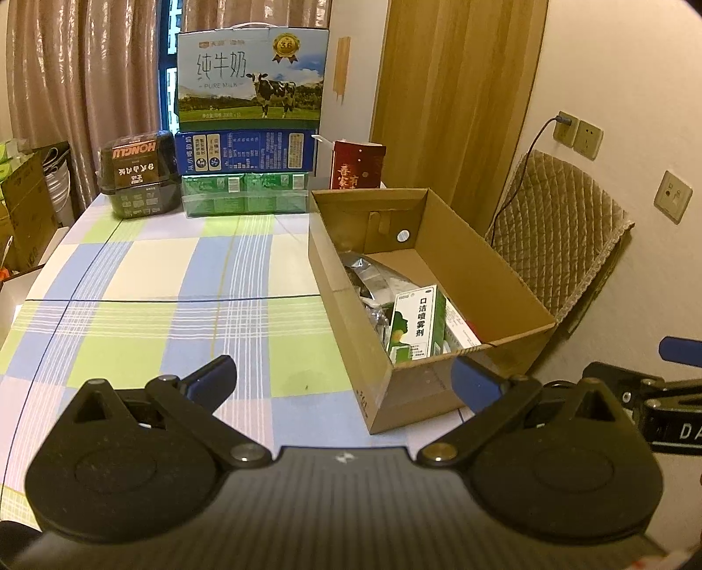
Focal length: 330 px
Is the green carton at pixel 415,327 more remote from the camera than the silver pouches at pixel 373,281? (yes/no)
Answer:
no
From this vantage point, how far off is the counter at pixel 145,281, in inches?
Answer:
18.9 in
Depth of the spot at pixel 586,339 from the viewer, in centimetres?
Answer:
70.5 cm
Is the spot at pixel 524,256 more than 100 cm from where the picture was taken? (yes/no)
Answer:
no
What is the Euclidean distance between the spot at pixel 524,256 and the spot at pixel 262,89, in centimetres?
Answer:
79.2 cm
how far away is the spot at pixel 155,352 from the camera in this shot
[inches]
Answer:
15.0 in
